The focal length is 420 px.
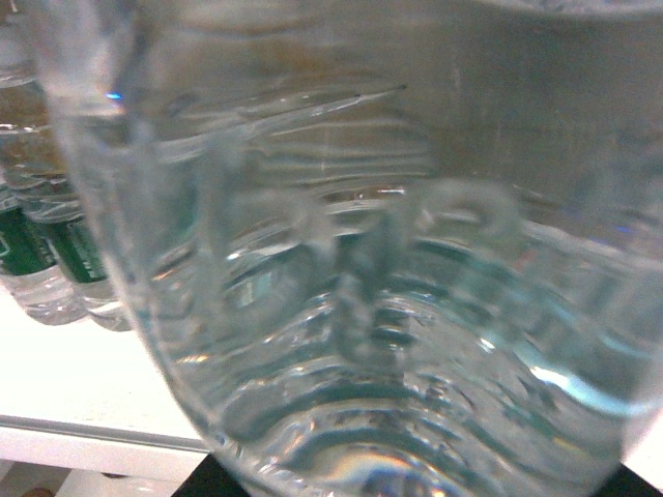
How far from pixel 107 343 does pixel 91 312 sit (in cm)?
2.9

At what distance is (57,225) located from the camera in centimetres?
26.3

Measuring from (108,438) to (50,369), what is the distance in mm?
96

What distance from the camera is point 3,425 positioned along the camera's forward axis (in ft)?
0.968

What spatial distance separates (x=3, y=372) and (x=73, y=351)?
5.1 centimetres

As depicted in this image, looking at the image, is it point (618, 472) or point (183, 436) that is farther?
point (183, 436)

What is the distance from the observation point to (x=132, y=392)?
308 mm

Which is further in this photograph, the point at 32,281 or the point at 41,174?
the point at 32,281

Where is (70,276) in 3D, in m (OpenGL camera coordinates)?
(-0.201, -0.016, -0.310)

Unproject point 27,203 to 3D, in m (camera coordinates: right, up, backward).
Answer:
(-0.209, 0.036, -0.277)

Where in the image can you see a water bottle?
(353,290)

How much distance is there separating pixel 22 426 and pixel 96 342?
0.077 metres

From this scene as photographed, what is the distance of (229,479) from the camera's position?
7.9cm

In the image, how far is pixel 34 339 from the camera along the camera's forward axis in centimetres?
35.9

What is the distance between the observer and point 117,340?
13.81 inches

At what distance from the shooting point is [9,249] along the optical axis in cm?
29.7

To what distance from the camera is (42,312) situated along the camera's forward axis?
345 mm

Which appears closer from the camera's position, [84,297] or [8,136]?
[8,136]
